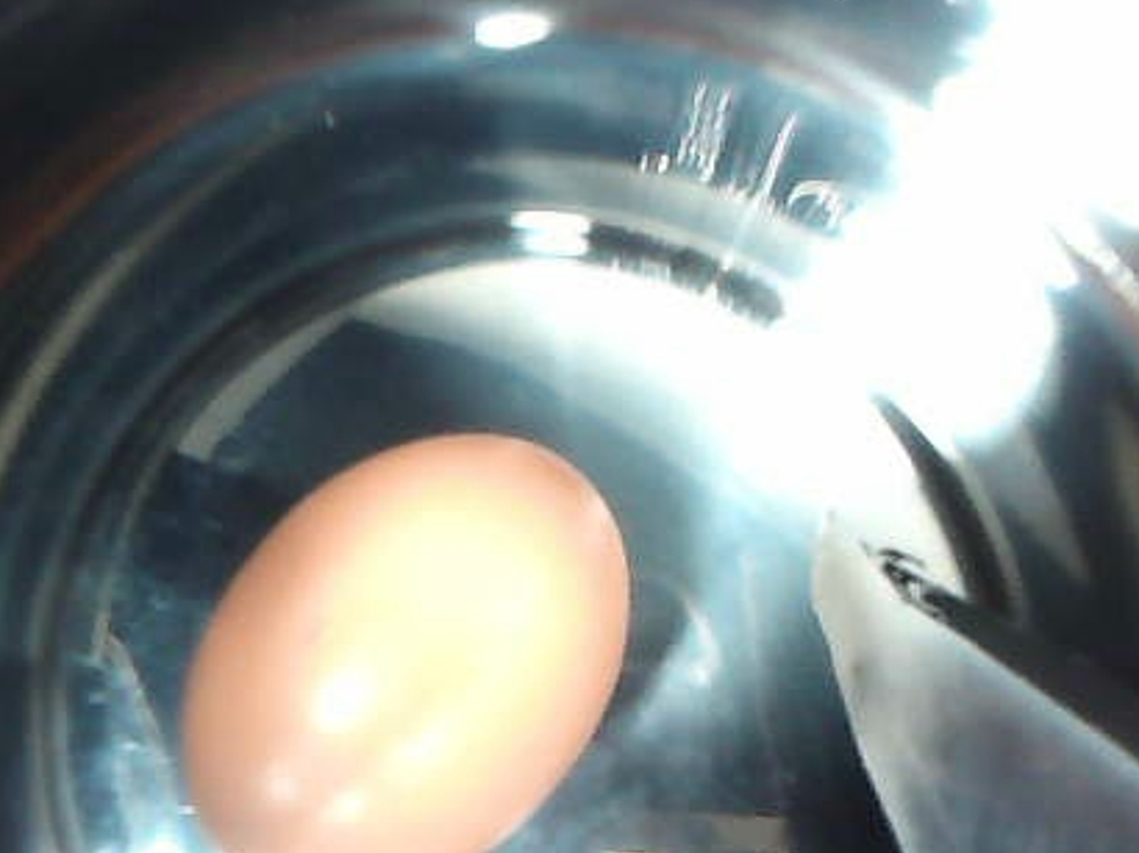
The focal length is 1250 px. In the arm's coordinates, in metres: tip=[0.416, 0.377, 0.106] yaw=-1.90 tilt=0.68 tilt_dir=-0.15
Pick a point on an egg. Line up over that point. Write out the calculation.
Egg: at (406, 668)
Spot straight below the gripper: (398, 571)
Offset right in the picture ~ 0.001 m
Offset up in the picture ~ -0.010 m
Picture right, in the arm's axes = (cos(yaw), sin(yaw)) = (cos(-1.90), sin(-1.90)) = (-0.323, -0.946)
Picture up, in the arm's axes = (-sin(yaw), cos(yaw)) = (0.946, -0.323)
Move = offset right * picture right + offset up * picture up = 0.001 * (-0.323, -0.946) + (-0.010) * (0.946, -0.323) = (-0.010, 0.002) m
New position = tip + move = (0.416, 0.377) + (-0.010, 0.002) = (0.406, 0.379) m
Length of the move = sqrt((-0.010)**2 + 0.002**2) = 0.010 m
Already lined up (within 0.02 m)? 0.010 < 0.02, so yes
